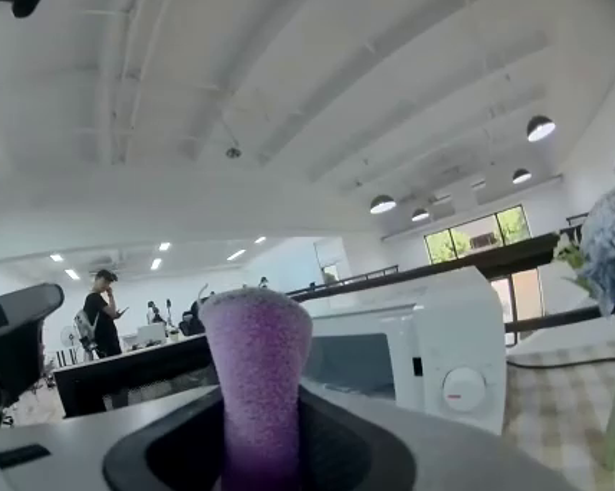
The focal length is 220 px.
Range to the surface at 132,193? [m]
~2.527 m.
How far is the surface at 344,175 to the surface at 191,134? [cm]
~351.1 cm.
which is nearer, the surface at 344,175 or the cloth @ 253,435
The cloth @ 253,435.
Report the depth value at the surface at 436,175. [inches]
~220.2 in.
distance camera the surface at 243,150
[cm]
~368.4 cm.
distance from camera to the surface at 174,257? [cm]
~501.9 cm.
